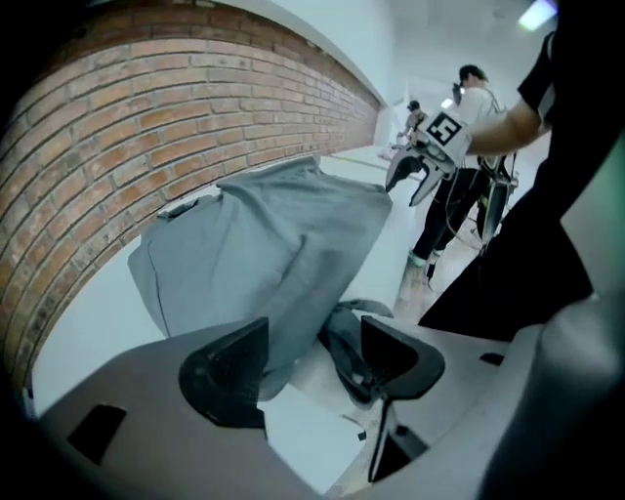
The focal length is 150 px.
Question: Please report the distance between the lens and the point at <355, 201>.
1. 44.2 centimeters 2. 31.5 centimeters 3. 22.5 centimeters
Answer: 2

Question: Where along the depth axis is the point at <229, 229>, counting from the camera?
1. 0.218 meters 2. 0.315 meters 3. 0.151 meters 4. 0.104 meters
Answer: 1

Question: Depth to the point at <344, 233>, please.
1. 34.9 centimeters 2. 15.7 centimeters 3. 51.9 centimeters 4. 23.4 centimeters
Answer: 4

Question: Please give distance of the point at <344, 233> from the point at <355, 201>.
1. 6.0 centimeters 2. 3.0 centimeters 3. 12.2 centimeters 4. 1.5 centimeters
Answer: 3

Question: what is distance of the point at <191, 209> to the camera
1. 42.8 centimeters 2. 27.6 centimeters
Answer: 2

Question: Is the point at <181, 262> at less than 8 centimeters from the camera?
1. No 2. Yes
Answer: 1

